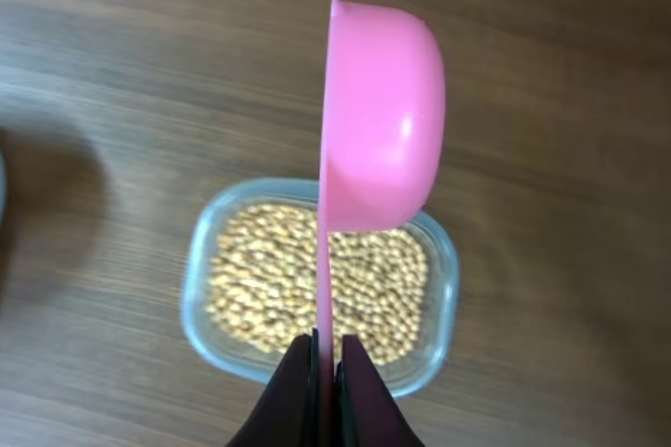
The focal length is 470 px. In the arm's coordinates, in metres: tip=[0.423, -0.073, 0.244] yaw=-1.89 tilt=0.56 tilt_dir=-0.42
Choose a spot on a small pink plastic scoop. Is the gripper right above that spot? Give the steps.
Small pink plastic scoop: at (385, 71)
Going straight down, the gripper lands at: (309, 282)
Offset right in the picture ≈ 0.015 m
Offset up in the picture ≈ 0.065 m
Picture right, in the arm's axes = (cos(yaw), sin(yaw)) = (cos(-1.89), sin(-1.89)) = (-0.314, -0.949)
Picture up, in the arm's axes = (-sin(yaw), cos(yaw)) = (0.949, -0.314)
Move = offset right × picture right + offset up × picture up = 0.015 × (-0.314, -0.949) + 0.065 × (0.949, -0.314) = (0.057, -0.035) m
New position = tip + move = (0.423, -0.073) + (0.057, -0.035) = (0.480, -0.108) m
Distance to move = √(0.057² + (-0.035)²) = 0.067 m
Lined up (within 0.02 m)? 0.067 ≥ 0.02, so no
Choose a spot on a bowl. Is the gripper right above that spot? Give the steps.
Bowl: at (228, 353)
Going straight down, the gripper lands at: (309, 282)
Offset right in the picture ≈ -0.048 m
Offset up in the picture ≈ -0.041 m
Picture right, in the arm's axes = (cos(yaw), sin(yaw)) = (cos(-1.89), sin(-1.89)) = (-0.314, -0.949)
Picture up, in the arm's axes = (-sin(yaw), cos(yaw)) = (0.949, -0.314)
Move = offset right × picture right + offset up × picture up = -0.048 × (-0.314, -0.949) + (-0.041) × (0.949, -0.314) = (-0.024, 0.058) m
New position = tip + move = (0.423, -0.073) + (-0.024, 0.058) = (0.399, -0.015) m
Distance to move = √((-0.024)² + 0.058²) = 0.063 m
Lined up (within 0.02 m)? 0.063 ≥ 0.02, so no
